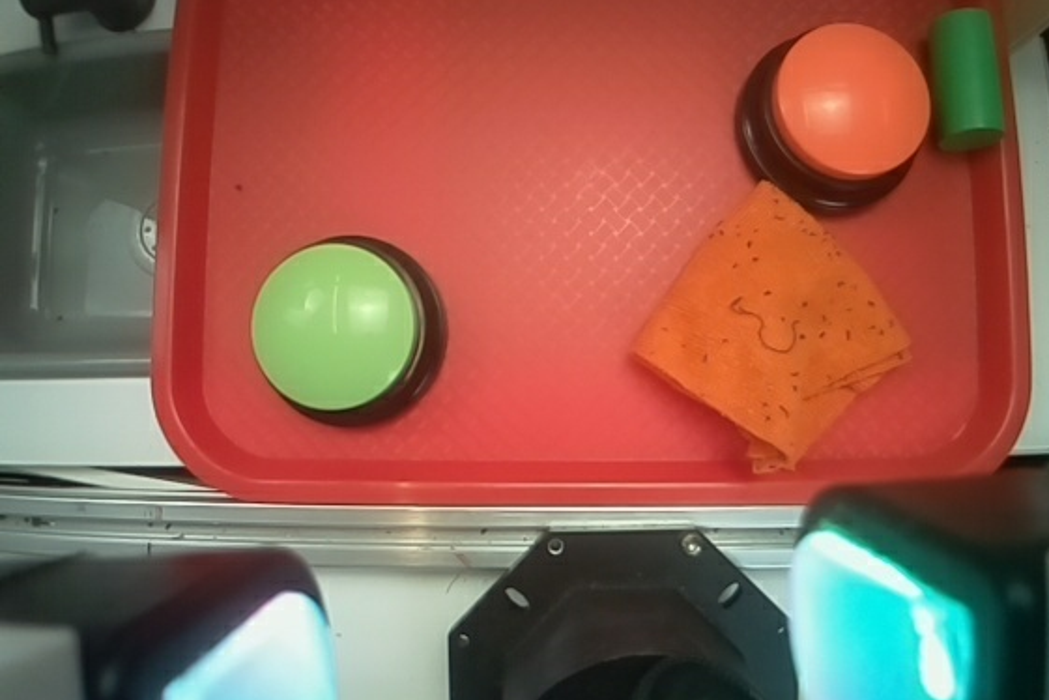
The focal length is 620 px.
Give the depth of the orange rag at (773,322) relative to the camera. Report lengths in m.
Roughly 0.254 metres from the viewpoint.

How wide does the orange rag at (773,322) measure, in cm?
Just about 10.2 centimetres.

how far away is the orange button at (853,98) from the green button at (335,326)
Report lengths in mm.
It's about 243 millimetres.

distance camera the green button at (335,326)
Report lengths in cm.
Its depth is about 25.7 centimetres.

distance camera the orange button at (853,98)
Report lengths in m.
Depth: 0.261 metres.

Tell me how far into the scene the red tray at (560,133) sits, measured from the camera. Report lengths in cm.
The red tray at (560,133) sits about 29.6 centimetres away.

